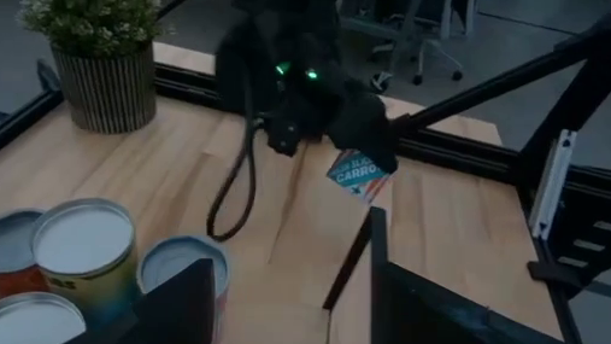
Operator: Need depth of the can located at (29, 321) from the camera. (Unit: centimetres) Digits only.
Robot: 22.1
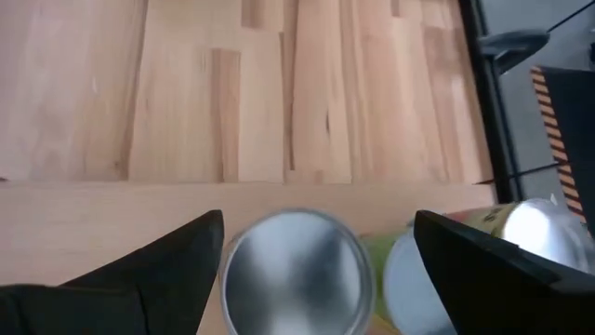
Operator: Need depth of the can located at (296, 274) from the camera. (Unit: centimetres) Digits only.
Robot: 13.2
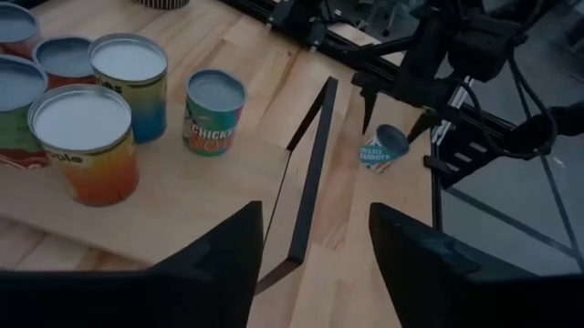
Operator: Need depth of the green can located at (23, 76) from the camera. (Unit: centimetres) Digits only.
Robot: 25.0
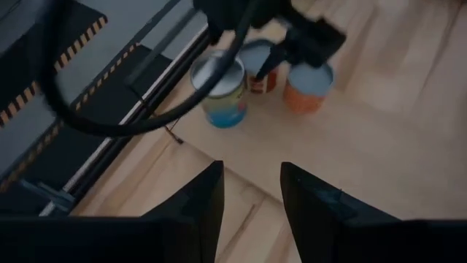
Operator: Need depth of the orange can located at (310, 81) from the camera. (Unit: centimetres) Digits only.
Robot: 32.0
